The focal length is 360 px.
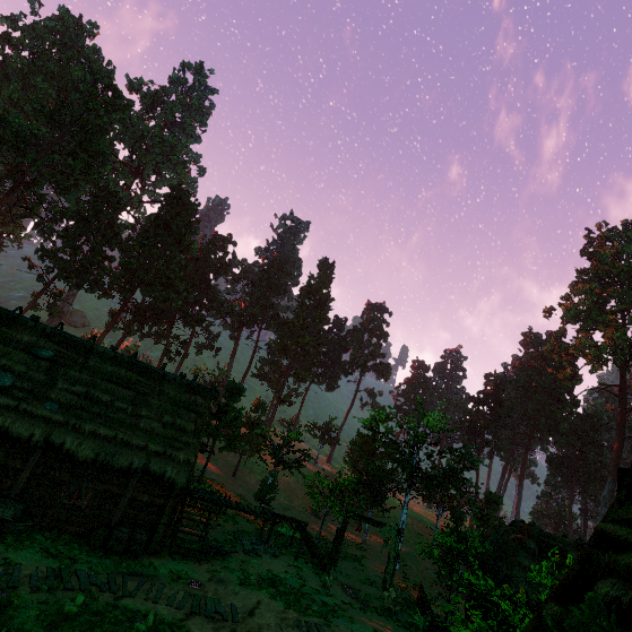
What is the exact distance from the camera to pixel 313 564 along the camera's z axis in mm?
21904

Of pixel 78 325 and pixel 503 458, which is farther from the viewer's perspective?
pixel 78 325

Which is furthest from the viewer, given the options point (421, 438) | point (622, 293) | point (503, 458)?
point (503, 458)

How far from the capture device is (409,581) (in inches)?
1086

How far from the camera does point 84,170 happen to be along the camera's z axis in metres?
39.7

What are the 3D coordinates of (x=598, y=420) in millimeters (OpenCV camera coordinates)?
(45199, 16652, 56665)

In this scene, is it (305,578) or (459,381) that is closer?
(305,578)

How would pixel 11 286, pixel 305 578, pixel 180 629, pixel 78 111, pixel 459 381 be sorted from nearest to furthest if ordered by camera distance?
pixel 180 629 → pixel 305 578 → pixel 78 111 → pixel 459 381 → pixel 11 286

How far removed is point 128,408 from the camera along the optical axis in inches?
724

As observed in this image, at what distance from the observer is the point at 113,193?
4352 centimetres

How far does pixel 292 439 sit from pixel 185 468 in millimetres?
18884

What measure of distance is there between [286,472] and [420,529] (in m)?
18.4

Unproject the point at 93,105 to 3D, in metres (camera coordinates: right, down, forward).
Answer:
(-24.68, -23.31, 40.78)

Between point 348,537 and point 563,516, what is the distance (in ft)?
137

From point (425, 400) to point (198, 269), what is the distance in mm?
44875

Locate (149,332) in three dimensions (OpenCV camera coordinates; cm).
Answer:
(-2186, 225, 4827)

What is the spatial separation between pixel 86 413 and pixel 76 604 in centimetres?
832

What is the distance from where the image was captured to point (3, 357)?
55.8ft

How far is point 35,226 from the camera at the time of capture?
39.3 metres

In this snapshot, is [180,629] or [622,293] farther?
[622,293]

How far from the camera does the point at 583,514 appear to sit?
171ft

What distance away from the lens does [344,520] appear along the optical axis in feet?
80.1

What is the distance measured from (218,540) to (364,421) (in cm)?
1901
